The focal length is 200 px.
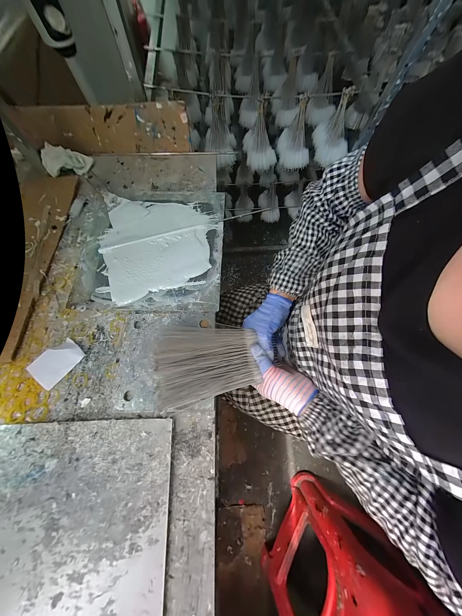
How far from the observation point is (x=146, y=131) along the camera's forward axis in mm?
552

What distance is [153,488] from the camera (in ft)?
1.092

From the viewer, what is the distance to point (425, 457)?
0.545 feet

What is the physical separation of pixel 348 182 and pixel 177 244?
365 mm

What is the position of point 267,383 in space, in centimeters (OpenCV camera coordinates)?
(6.4, 13.4, 35.5)

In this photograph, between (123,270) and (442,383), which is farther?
(123,270)

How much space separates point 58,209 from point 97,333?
1.147 feet

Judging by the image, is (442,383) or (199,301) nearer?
(442,383)

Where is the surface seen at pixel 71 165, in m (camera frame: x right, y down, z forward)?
(-0.426, -0.381, 0.534)

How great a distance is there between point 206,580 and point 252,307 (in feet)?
1.584

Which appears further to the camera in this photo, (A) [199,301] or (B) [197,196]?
(B) [197,196]

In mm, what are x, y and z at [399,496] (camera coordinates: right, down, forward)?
(208, 233, 247)

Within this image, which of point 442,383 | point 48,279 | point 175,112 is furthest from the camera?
point 175,112

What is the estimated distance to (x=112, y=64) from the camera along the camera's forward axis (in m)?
0.511

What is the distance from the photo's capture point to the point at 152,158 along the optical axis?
596mm

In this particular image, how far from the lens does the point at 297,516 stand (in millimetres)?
726

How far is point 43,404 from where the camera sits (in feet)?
1.237

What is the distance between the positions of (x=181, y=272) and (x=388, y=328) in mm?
398

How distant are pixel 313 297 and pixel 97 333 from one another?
430 mm

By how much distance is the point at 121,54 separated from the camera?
1.558ft

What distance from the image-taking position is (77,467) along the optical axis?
0.338m

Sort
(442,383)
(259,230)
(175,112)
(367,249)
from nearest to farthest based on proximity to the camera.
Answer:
1. (442,383)
2. (367,249)
3. (175,112)
4. (259,230)

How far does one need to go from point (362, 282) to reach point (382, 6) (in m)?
1.293
